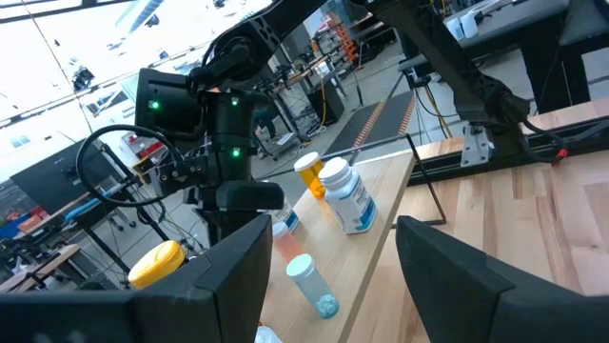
Compute the norm of the vector from the white cap located at <305, 162> to the white bottle located at <349, 200>. (Unit: centimeters) Number only.
15.6
In this image, is the white bottle located at <349, 200> narrower than 6 centimeters? True or false?
True.
Compute the depth of the yellow cap located at <162, 261> in camera coordinates. (Unit: centimeters) Number only.
24.9
